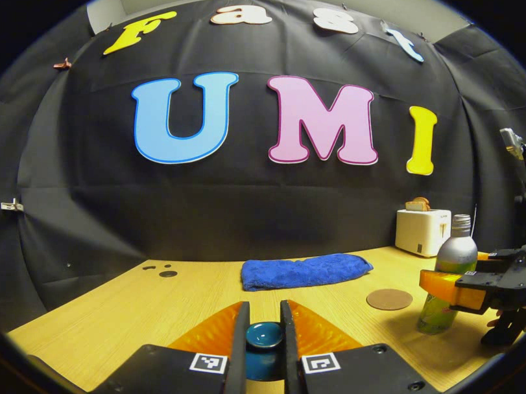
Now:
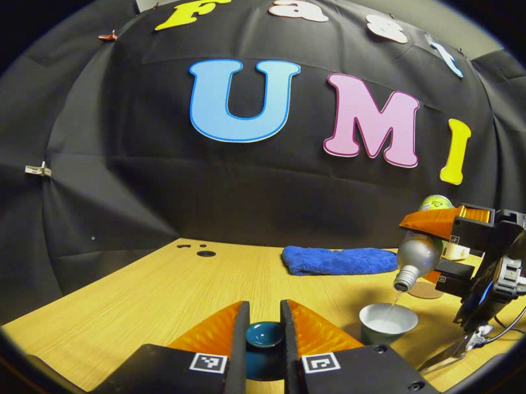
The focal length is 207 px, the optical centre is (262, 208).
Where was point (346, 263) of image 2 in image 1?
[303, 275]
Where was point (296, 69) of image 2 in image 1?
[234, 78]
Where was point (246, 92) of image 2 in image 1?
[186, 110]
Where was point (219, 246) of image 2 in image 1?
[183, 265]
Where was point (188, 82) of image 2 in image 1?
[131, 107]
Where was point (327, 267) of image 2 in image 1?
[282, 280]
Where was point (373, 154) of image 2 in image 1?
[324, 156]
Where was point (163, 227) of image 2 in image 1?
[130, 250]
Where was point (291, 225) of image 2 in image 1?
[248, 238]
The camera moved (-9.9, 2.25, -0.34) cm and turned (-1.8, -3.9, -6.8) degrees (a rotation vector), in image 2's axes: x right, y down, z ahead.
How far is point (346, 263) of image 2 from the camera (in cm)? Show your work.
Same point in image 1: (303, 275)
Lens distortion: too large to triangulate
Depth ≈ 46.8 cm
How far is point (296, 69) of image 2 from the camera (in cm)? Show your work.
Same point in image 1: (234, 78)
Lens distortion: too large to triangulate
Depth ≈ 50.0 cm
